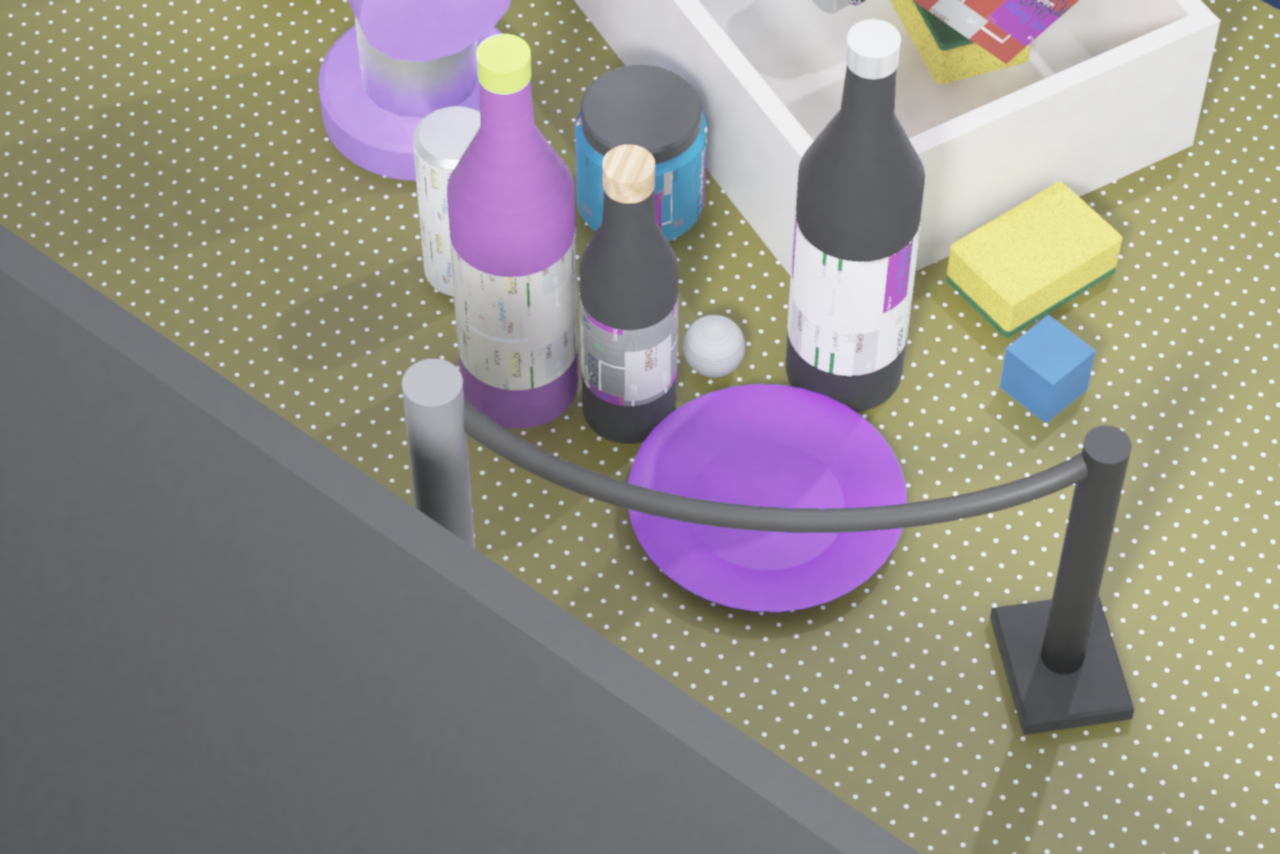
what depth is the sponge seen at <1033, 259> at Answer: 1.93 m
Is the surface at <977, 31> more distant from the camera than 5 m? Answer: no
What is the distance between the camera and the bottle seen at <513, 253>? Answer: 1.76 m
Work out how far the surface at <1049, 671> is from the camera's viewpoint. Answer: 1.77 m
